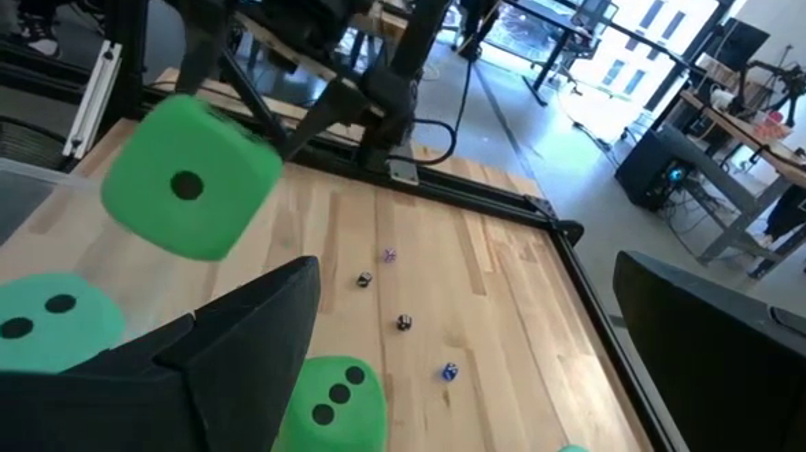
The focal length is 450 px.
> Give me the fingertip distance to the bright green die at [193, 176]. Tell me briefly.
About 20.8 cm from the bright green die at [193, 176].
